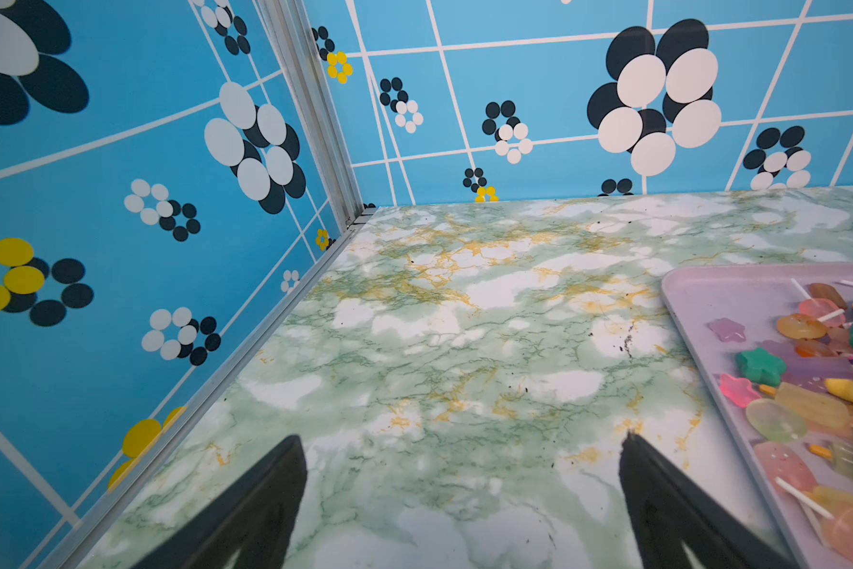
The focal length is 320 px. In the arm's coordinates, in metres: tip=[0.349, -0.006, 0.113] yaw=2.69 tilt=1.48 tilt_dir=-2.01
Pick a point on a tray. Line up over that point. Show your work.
Tray: at (702, 297)
Going straight down, the gripper lands: below the image
Gap right in the image ~ 0.199 m
Gap up in the image ~ 0.167 m
Image right, in the arm's axes = (cos(yaw), sin(yaw)) = (cos(2.69), sin(2.69)) = (-0.900, 0.436)
Image up, in the arm's axes = (-sin(yaw), cos(yaw)) = (-0.436, -0.900)
Move = gap right * image right + gap up * image up = 0.199 * (-0.900, 0.436) + 0.167 * (-0.436, -0.900) = (-0.252, -0.064) m
Target = tip + move = (0.349, -0.006) + (-0.252, -0.064) = (0.097, -0.070) m
Distance to move = sqrt((-0.252)**2 + (-0.064)**2) = 0.260 m
Lined up to begin with (within 0.02 m)? 0.260 >= 0.02, so no
